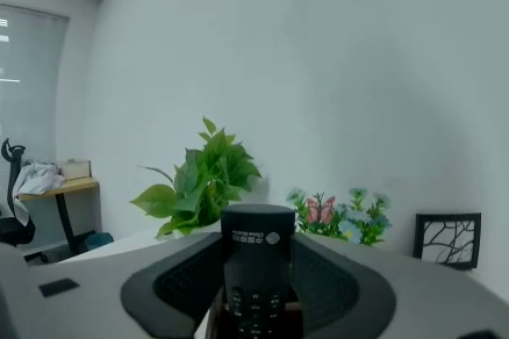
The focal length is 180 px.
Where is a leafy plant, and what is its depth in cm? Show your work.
Location: (206, 179)
Edges: (155, 217), (238, 143)
Size in pixels = √((238 - 155)² + (217 - 143)²) = 111 px
Physical size ≈ 21.4 cm
Distance = focal length · physical size / size in pixels = 180 · 21.4 / 111 = 34.7 cm
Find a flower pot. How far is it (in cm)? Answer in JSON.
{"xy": [345, 216], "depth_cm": 21.6}
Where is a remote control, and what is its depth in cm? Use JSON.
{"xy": [258, 286], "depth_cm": 10.0}
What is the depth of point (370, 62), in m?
0.291
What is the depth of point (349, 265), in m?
0.061
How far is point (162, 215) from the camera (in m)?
0.278
